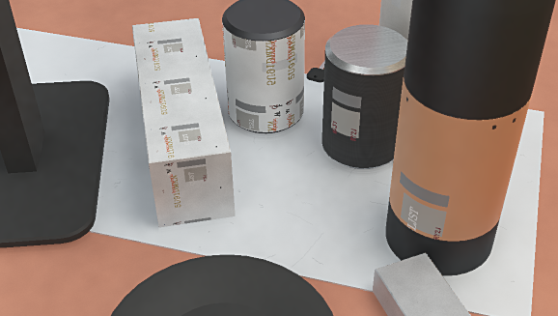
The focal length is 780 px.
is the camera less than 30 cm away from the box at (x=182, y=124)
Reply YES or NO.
NO
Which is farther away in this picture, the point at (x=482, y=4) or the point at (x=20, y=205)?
the point at (x=20, y=205)
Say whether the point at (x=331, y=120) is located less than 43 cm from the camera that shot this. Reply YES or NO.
NO
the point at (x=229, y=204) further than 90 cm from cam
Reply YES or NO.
NO
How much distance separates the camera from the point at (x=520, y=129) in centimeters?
around 54.1 cm
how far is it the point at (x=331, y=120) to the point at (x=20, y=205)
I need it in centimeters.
around 27.5 cm
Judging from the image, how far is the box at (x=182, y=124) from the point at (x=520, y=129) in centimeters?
around 26.6 cm
